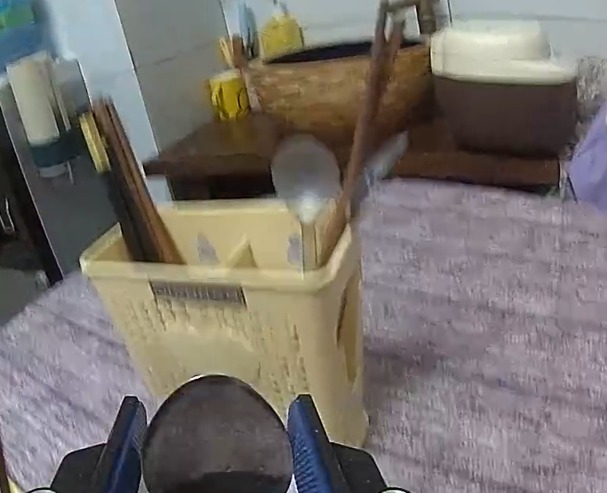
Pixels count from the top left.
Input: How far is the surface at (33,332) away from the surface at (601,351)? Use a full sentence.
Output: From the surface at (33,332) to the surface at (601,351) it is 54 cm.
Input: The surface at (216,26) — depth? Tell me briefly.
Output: The scene depth at the surface at (216,26) is 118 cm.
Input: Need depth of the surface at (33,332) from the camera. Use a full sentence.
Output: The surface at (33,332) has a depth from the camera of 47 cm.
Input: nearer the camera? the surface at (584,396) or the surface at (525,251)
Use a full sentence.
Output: Between the surface at (584,396) and the surface at (525,251), the lens is nearest to the surface at (584,396).
